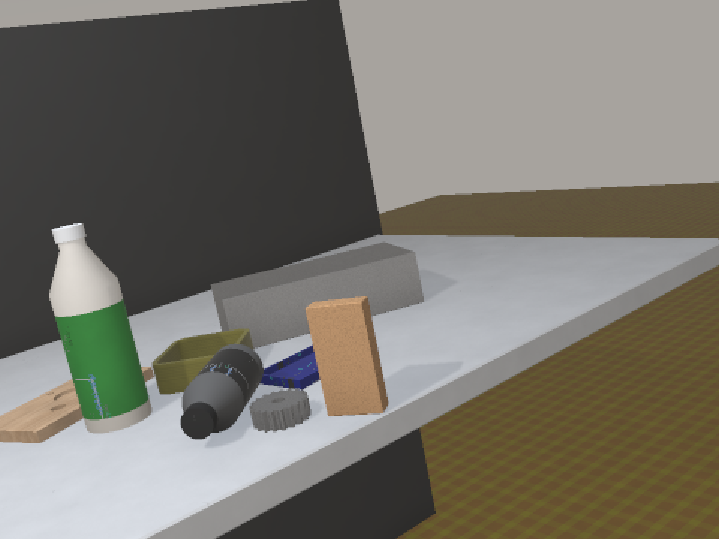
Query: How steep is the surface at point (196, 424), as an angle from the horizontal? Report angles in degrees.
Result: Approximately 90 degrees.
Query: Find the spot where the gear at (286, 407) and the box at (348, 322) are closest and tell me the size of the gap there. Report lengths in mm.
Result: Approximately 19 millimetres.
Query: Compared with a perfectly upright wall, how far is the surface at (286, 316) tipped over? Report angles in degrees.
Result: Approximately 0 degrees.
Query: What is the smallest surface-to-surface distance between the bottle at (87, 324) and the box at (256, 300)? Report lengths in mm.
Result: Approximately 157 millimetres.
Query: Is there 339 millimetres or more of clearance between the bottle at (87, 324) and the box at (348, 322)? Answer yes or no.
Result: No.
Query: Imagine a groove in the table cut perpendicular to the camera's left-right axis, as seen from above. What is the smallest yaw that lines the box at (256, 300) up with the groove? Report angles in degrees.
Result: Approximately 75 degrees.
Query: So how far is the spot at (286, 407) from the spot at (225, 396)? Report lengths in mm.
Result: Approximately 58 millimetres.
